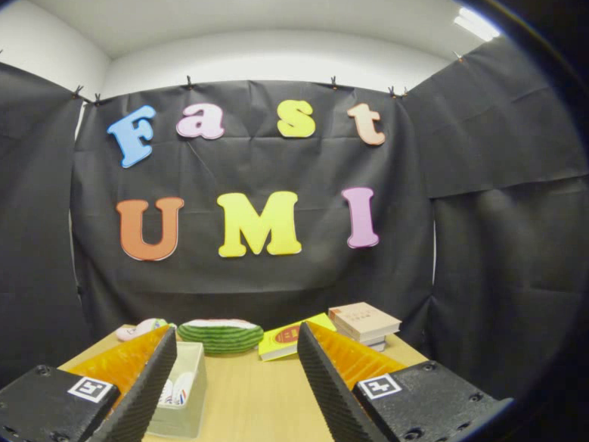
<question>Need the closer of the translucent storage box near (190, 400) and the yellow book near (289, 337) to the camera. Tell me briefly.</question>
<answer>Should be the translucent storage box.</answer>
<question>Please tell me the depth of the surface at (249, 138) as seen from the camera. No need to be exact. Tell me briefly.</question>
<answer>The camera is 108 cm from the surface at (249, 138).</answer>
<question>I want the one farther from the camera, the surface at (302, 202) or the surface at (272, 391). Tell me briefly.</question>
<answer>I'd go with the surface at (302, 202).</answer>
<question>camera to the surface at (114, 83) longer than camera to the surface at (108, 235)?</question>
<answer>Yes</answer>
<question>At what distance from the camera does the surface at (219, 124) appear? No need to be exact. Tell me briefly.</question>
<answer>The depth is 107 cm.</answer>
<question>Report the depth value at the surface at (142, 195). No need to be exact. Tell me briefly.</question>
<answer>Roughly 97 cm.</answer>
